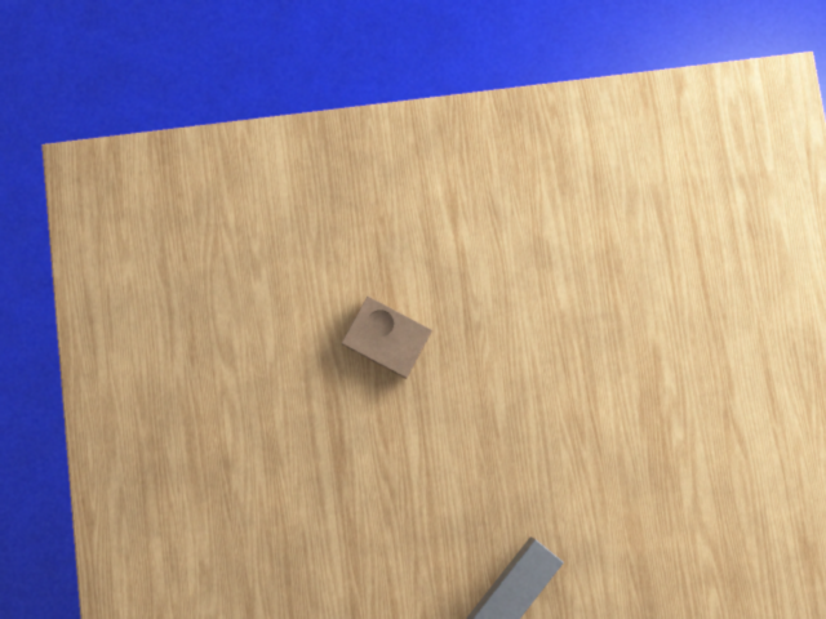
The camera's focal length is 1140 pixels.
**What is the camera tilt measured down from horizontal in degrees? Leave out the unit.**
82

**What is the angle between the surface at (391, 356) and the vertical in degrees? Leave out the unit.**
90

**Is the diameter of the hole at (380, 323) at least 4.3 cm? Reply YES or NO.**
NO

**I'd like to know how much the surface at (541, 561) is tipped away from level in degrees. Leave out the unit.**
0

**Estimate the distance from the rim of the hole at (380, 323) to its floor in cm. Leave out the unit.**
0.4

